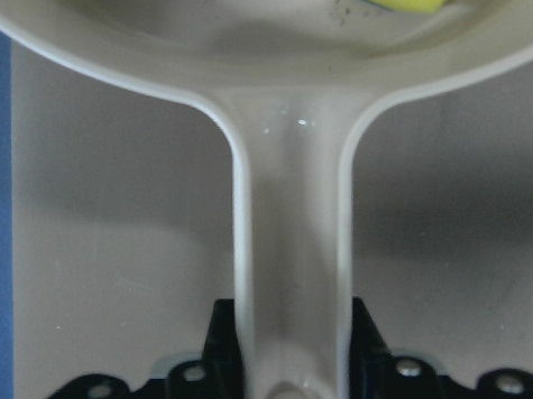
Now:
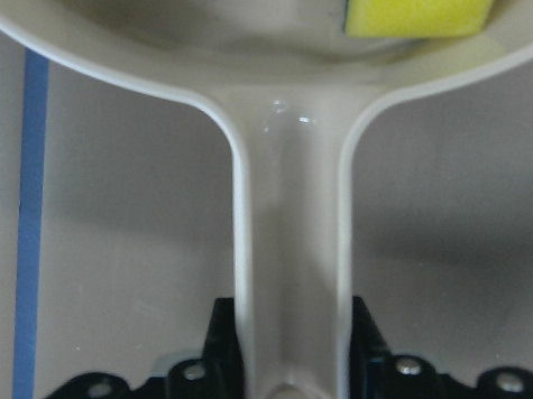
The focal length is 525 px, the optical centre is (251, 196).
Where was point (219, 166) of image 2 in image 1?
[200, 144]
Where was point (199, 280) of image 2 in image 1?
[181, 262]
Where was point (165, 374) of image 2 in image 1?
on the gripper
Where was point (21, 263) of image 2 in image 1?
out of view
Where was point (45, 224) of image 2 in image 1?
[16, 206]
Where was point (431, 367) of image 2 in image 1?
on the gripper
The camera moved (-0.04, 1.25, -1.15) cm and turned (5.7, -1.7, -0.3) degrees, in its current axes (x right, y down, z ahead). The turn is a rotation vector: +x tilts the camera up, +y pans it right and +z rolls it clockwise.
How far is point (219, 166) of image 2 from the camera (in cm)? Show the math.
In image 1: (200, 144)
Lens distortion: small
Without the rotation = (200, 144) rotated by (-5.7, 1.7, 0.3) degrees = (216, 196)
Shift in y = 196 - 166 = 30 px
Pixels from centre = 196 - 196 = 0 px
Depth = (focal length * move down - pixels from centre * move ahead) / shift = (525 * 1.25 - 0 * (-1.15)) / 30 = (656.25 - 0) / 30 = 656.25 / 30 = 21.9 cm
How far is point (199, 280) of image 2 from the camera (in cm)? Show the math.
In image 1: (181, 262)
Lens distortion: small
Without the rotation = (181, 262) rotated by (-5.7, 1.7, 0.3) degrees = (195, 315)
Shift in y = 315 - 280 = 35 px
Pixels from centre = 315 - 196 = 119 px
Depth = (focal length * move down - pixels from centre * move ahead) / shift = (525 * 1.25 - 119 * (-1.15)) / 35 = (656.25 - (-136.85)) / 35 = 793.1 / 35 = 22.7 cm
